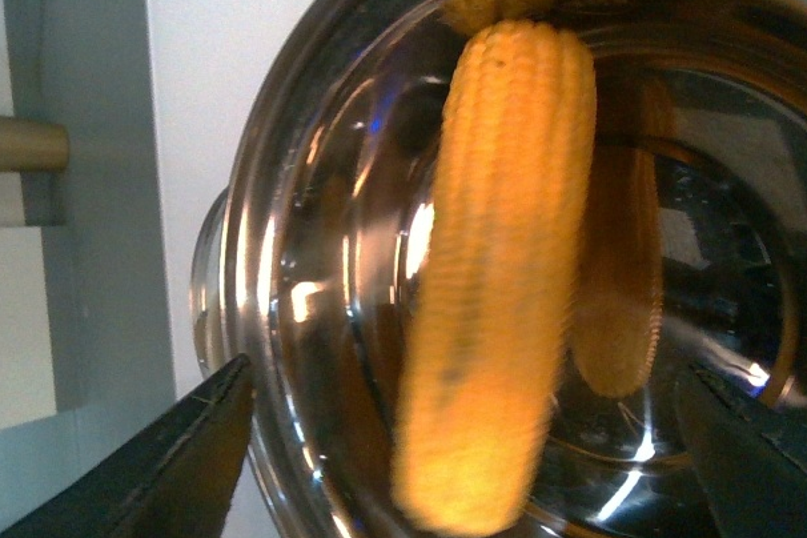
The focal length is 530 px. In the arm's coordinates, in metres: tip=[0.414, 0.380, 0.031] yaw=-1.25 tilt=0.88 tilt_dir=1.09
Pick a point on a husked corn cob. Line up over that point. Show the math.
Husked corn cob: at (478, 381)
Going straight down, the gripper lands at: (663, 338)
Gap right in the picture ≈ -0.031 m
Gap up in the picture ≈ -0.011 m
Picture right, in the arm's axes = (cos(yaw), sin(yaw)) = (cos(-1.25), sin(-1.25)) = (0.315, -0.949)
Picture up, in the arm's axes = (-sin(yaw), cos(yaw)) = (0.949, 0.315)
Move = gap right × picture right + gap up × picture up = -0.031 × (0.315, -0.949) + (-0.011) × (0.949, 0.315) = (-0.020, 0.026) m
Goal = tip + move = (0.414, 0.380) + (-0.020, 0.026) = (0.394, 0.406) m
Length of the move = √((-0.020)² + 0.026²) = 0.033 m
Already lined up (within 0.02 m)? 0.033 ≥ 0.02, so no
